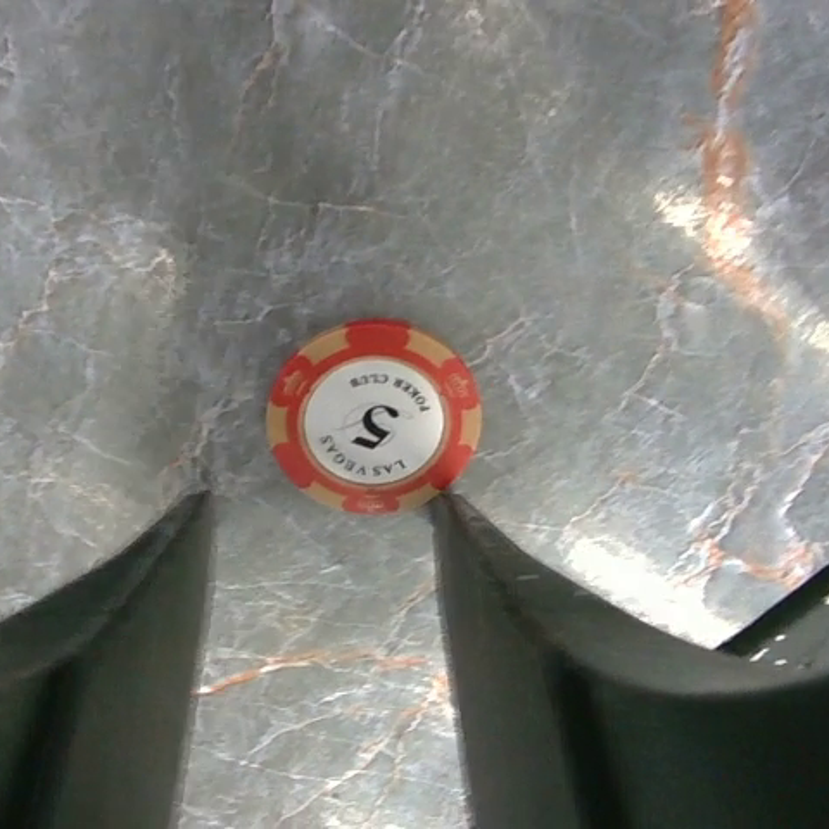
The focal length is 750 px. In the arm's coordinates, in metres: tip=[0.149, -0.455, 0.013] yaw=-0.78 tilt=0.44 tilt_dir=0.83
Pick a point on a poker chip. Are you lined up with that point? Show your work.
Poker chip: pixel (373, 418)
Spot straight below the gripper: (323, 510)
Error right in the image ≈ 0.010 m
Error up in the image ≈ 0.021 m
Image right, in the arm's axes = (cos(yaw), sin(yaw)) = (cos(-0.78), sin(-0.78)) = (0.711, -0.703)
Image up, in the arm's axes = (-sin(yaw), cos(yaw)) = (0.703, 0.711)
Move = error right × image right + error up × image up = 0.010 × (0.711, -0.703) + 0.021 × (0.703, 0.711) = (0.022, 0.008) m
Goal = tip + move = (0.149, -0.455) + (0.022, 0.008) = (0.171, -0.447) m
Length of the move = √(0.022² + 0.008²) = 0.023 m
Lined up (within 0.02 m)? 0.023 ≥ 0.02, so no
